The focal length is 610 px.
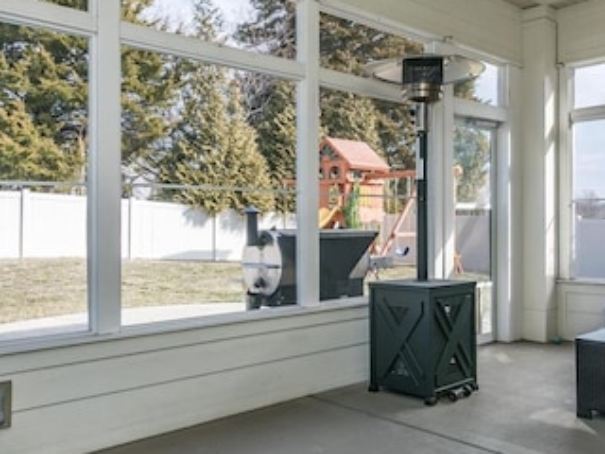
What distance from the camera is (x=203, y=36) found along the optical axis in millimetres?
4083

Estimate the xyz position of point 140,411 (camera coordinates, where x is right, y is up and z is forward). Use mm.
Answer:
(-931, -1080, 3670)

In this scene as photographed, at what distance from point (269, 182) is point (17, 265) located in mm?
1696

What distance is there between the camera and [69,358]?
11.3 feet

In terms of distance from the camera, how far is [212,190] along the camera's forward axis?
4158 millimetres

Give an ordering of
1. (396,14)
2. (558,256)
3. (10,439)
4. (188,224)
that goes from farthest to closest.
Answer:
1. (558,256)
2. (396,14)
3. (188,224)
4. (10,439)

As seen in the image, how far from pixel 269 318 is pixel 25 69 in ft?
6.91

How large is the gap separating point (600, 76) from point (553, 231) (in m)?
1.68

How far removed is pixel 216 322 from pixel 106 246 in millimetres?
860

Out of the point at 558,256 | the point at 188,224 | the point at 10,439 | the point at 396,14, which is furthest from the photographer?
the point at 558,256

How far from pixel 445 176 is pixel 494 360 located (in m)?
1.72

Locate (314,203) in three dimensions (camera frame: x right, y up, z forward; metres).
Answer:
(0.10, 0.17, 4.56)

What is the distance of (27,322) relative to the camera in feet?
11.3

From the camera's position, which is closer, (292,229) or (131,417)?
(131,417)

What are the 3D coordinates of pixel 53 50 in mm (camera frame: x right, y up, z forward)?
(-1340, 961, 3517)

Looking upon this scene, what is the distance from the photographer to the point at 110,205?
3634 millimetres

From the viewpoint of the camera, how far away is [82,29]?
356 cm

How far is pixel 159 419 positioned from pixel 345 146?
7.94 ft

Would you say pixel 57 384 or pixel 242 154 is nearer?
pixel 57 384

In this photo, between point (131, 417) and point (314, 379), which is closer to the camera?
point (131, 417)

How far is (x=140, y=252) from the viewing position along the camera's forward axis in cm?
382

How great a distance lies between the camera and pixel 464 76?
437cm

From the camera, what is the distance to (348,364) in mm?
4753
